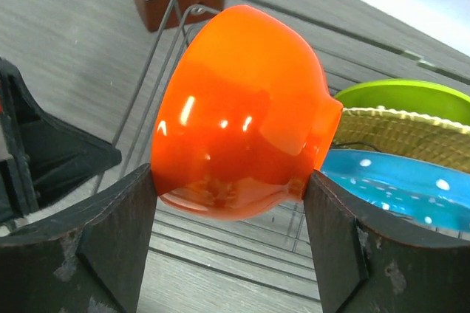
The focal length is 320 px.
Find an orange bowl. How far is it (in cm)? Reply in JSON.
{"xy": [247, 106], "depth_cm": 12.2}
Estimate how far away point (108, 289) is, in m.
0.092
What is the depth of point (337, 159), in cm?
24.3
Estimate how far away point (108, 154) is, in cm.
25.9
